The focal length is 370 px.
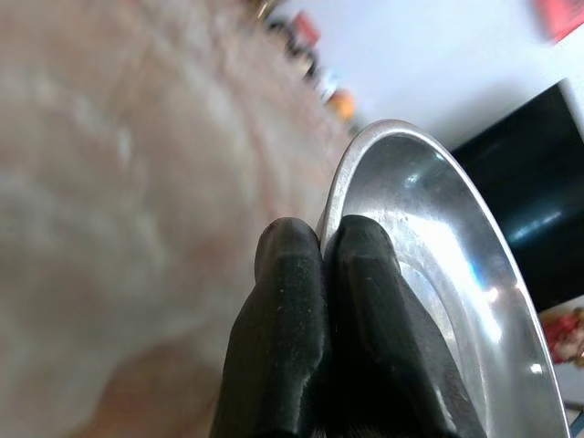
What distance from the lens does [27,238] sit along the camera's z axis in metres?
0.133

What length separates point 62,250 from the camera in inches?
5.52

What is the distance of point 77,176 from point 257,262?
0.113 metres

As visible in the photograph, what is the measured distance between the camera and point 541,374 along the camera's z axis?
0.209 metres

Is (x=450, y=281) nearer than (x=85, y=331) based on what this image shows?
No

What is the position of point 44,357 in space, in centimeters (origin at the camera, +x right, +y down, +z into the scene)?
(-8.0, 4.4, 11.8)

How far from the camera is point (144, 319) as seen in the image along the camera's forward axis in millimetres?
151

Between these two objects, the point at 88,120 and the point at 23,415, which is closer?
the point at 23,415

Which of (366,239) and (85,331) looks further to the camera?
(85,331)

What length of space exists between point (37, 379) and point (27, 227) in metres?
0.054

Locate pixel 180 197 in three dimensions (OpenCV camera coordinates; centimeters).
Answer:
(-6.4, -1.2, 20.7)

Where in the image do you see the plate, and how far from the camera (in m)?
(437, 237), 0.213 m

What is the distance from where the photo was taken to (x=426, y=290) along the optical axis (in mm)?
202

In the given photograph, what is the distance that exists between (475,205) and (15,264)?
21.9 centimetres

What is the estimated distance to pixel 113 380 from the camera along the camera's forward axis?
0.426 ft

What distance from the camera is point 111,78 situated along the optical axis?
0.216 metres

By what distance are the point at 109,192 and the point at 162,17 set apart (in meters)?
0.210

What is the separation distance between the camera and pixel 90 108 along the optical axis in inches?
7.47
